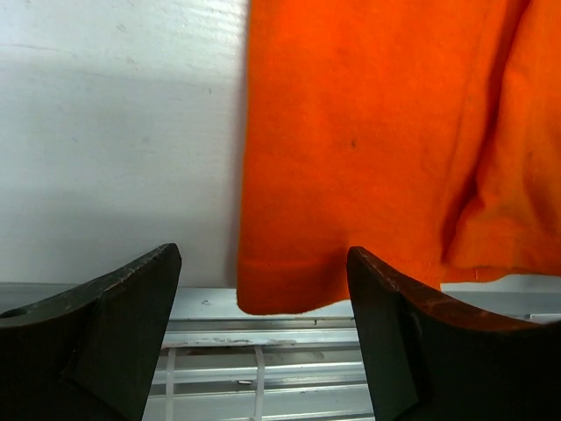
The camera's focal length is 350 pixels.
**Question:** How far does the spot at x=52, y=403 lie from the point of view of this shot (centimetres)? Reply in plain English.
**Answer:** The spot at x=52, y=403 sits 7.1 cm from the camera.

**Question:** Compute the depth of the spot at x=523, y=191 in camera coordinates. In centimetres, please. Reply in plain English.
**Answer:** The spot at x=523, y=191 sits 16.4 cm from the camera.

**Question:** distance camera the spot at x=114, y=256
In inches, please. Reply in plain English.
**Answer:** The spot at x=114, y=256 appears at a camera distance of 5.8 in.

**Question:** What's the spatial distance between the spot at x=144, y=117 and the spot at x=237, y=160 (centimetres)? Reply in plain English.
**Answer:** The vector from the spot at x=144, y=117 to the spot at x=237, y=160 has a length of 3.9 cm.

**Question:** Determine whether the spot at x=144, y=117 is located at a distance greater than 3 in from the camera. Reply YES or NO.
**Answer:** YES

